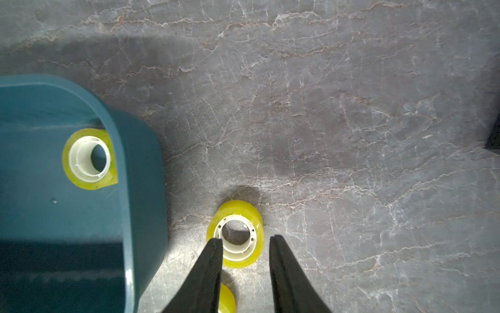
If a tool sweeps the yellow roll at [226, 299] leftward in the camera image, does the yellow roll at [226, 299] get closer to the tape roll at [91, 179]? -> yes
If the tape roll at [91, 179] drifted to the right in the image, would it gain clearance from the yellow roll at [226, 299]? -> no
